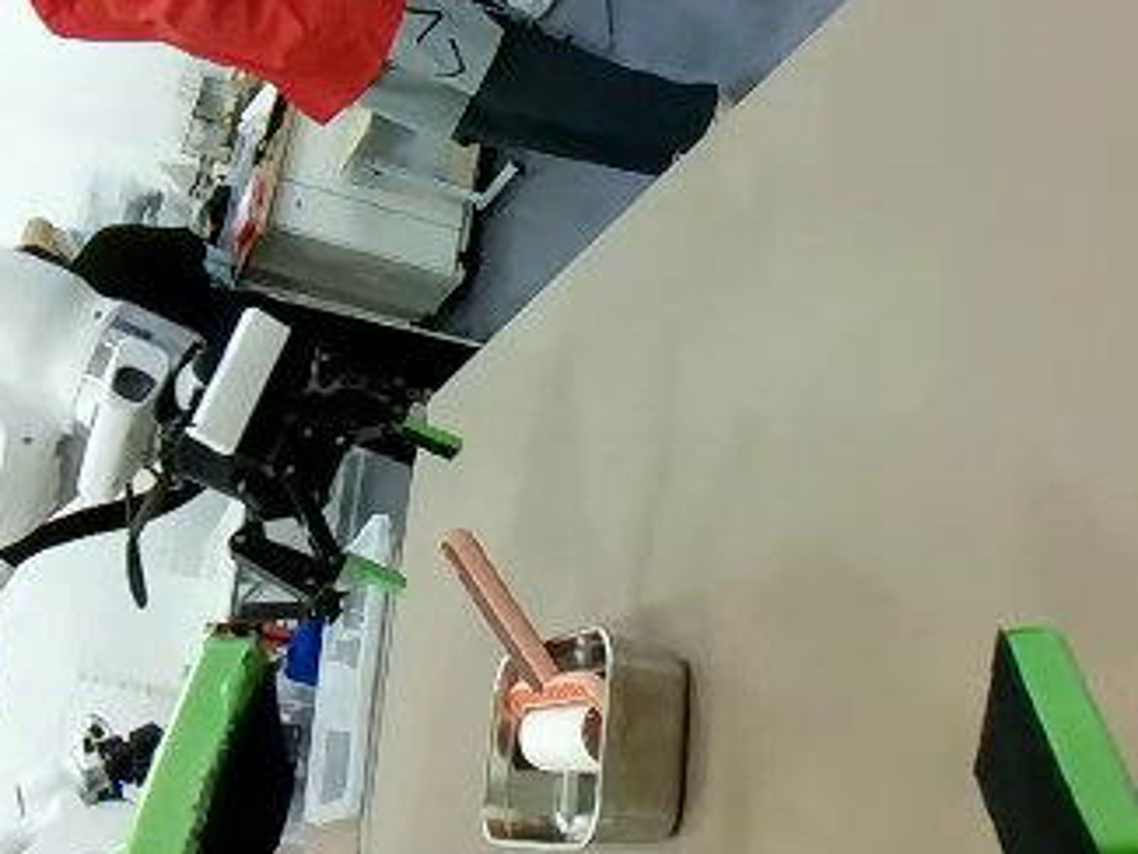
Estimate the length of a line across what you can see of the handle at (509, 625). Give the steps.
Actual span ≈ 10.7 cm
Opposite edges: (454, 532), (544, 683)
Span in pixels = √((544 − 454)² + (683 − 532)²) = 176 px
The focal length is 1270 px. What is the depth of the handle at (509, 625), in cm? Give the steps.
Distance = focal length × actual span / span in pixels = 1270 × 10.7 / 176 = 77.2 cm
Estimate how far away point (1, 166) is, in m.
4.76
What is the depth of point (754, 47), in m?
2.88
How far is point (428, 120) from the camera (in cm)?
264.7
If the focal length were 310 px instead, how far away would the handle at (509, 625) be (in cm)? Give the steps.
Distance = focal length × actual span / span in pixels = 310 × 10.7 / 176 = 18.8 cm
